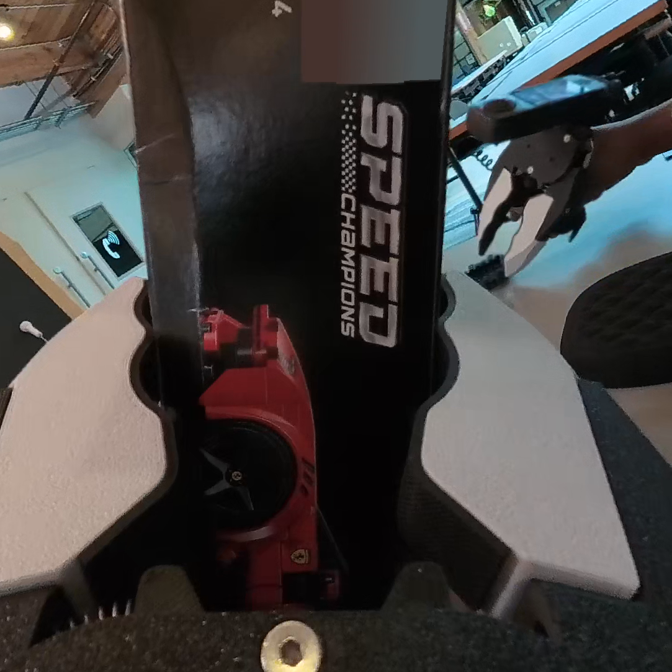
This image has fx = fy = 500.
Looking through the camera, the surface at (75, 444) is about 76 mm away.
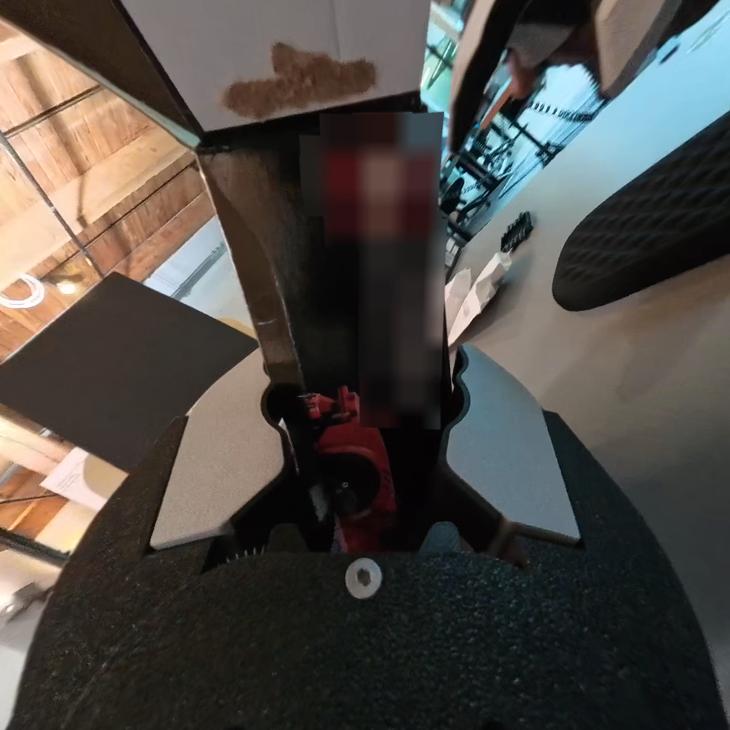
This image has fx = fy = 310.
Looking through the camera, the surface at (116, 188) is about 2894 mm away.
